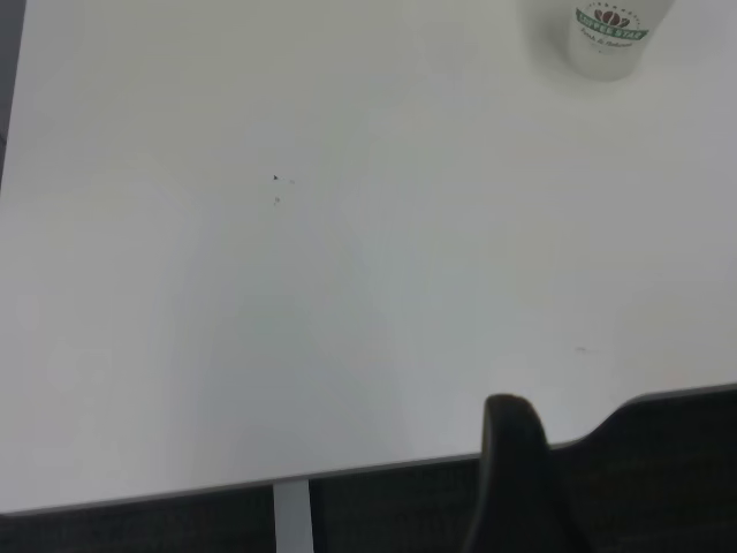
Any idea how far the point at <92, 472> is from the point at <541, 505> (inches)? It comes to 18 inches.
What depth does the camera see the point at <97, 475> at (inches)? 19 inches, roughly.
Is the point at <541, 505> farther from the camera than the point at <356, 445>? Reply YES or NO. NO
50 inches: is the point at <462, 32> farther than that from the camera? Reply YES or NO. NO
